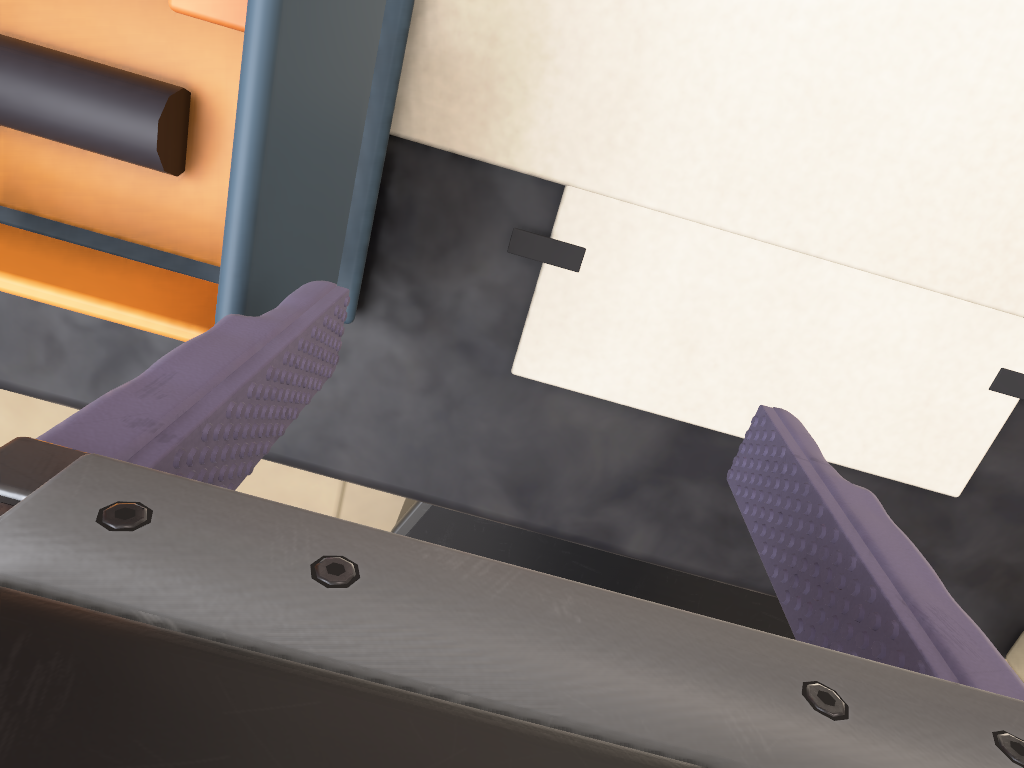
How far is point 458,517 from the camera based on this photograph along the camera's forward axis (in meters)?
0.802

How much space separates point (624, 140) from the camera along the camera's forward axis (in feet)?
0.982

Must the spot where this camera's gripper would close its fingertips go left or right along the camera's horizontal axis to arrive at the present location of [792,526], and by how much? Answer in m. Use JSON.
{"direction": "right", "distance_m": 0.051}

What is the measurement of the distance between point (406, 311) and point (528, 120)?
4.20 inches

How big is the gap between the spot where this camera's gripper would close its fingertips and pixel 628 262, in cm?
15.3

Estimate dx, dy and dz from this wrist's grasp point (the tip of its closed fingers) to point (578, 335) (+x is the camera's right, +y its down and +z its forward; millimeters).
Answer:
(23, -24, 150)

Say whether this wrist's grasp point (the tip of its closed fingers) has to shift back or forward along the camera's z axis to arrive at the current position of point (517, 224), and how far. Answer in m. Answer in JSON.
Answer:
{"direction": "forward", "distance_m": 0.136}

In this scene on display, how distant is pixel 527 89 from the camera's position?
29.4 centimetres

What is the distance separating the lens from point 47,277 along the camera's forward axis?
25.6cm

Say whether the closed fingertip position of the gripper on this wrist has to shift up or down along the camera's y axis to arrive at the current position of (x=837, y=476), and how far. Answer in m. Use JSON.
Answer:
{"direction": "down", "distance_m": 0.019}

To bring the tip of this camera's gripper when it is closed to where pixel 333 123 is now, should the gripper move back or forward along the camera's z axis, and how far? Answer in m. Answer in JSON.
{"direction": "forward", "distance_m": 0.035}

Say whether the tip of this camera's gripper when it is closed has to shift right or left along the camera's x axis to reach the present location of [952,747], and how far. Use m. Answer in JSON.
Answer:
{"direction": "right", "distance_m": 0.035}

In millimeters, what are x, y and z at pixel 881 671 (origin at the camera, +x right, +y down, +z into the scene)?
(41, 32, 76)

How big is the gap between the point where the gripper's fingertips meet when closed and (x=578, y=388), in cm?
16.3

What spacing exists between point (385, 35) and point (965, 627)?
27.9 cm

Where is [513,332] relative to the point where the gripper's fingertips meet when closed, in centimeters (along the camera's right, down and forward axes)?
(-0.8, -2.6, 15.6)

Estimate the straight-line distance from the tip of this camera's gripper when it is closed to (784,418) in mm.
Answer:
62

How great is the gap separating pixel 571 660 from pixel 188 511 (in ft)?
0.133

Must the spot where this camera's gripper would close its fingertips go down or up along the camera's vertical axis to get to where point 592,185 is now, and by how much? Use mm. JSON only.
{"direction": "up", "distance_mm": 89}

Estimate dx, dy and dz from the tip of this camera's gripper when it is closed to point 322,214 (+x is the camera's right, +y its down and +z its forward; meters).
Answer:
(-0.074, -0.059, 0.051)
